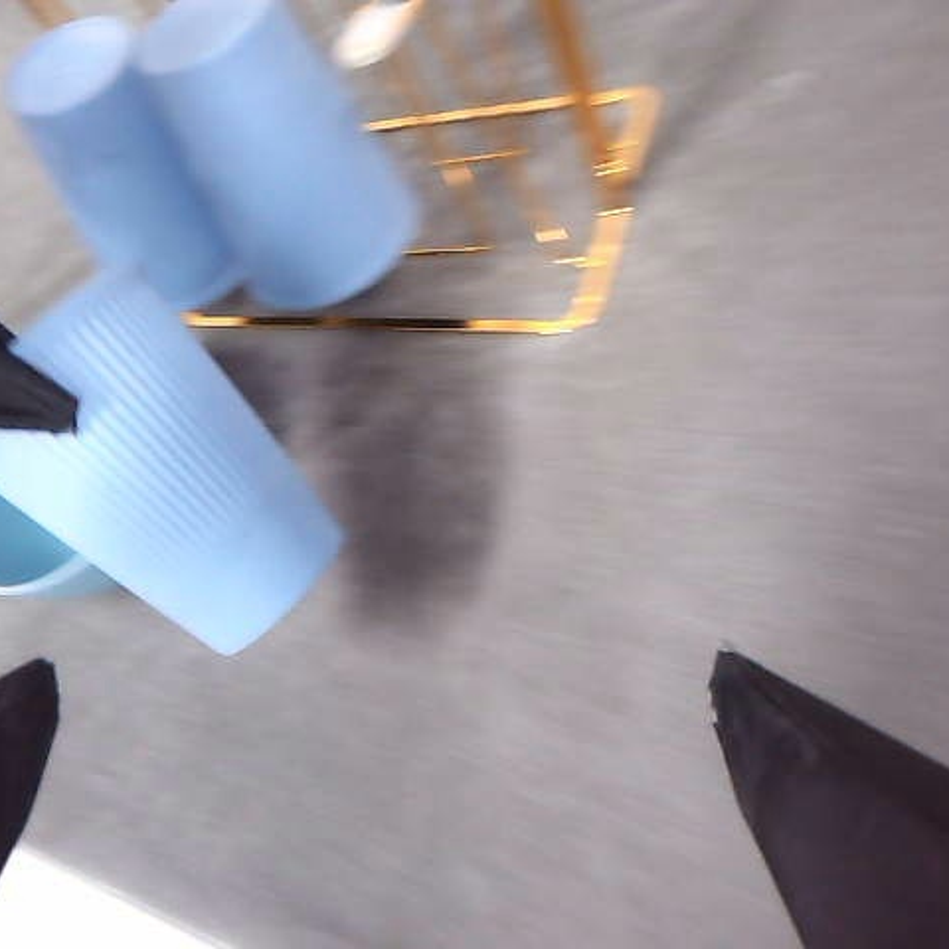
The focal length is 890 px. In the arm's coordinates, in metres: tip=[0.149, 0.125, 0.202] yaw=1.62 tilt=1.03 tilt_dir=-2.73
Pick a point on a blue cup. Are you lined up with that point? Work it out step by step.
Blue cup: at (305, 188)
Going straight down, the gripper lands at: (708, 875)
Gap right in the picture ~ -0.084 m
Gap up in the picture ~ 0.233 m
Picture right, in the arm's axes = (cos(yaw), sin(yaw)) = (cos(1.62), sin(1.62)) = (-0.049, 0.999)
Picture up, in the arm's axes = (-sin(yaw), cos(yaw)) = (-0.999, -0.049)
Move = gap right * picture right + gap up * picture up = -0.084 * (-0.049, 0.999) + 0.233 * (-0.999, -0.049) = (-0.229, -0.095) m
Target = tip + move = (0.149, 0.125) + (-0.229, -0.095) = (-0.080, 0.030) m
Distance to move = sqrt((-0.229)**2 + (-0.095)**2) = 0.248 m
Lined up (within 0.02 m)? 0.248 >= 0.02, so no
